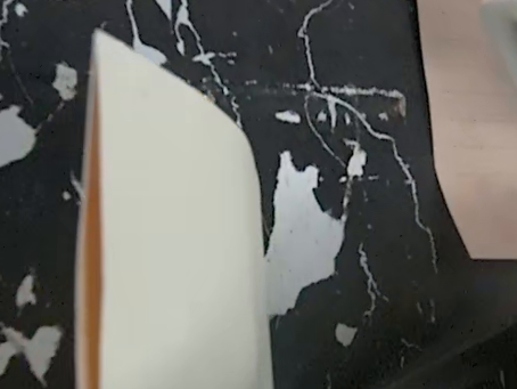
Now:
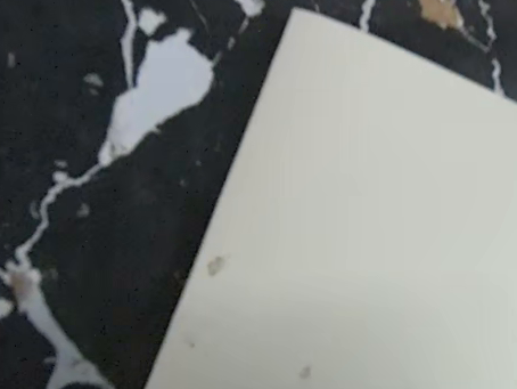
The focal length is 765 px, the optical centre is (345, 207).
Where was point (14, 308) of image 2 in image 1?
out of view
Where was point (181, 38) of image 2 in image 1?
[12, 111]
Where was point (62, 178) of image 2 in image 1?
out of view
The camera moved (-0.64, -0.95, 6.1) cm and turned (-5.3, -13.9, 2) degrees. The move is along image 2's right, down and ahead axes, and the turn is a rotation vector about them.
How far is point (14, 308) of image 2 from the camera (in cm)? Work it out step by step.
Same point in image 1: out of view, so can't triangulate
Depth ≈ 11.1 cm
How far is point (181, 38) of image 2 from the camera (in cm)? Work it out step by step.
Same point in image 1: (12, 111)
Lens distortion: small, but non-square pixels can throw off triangulation
Depth ≈ 12.2 cm
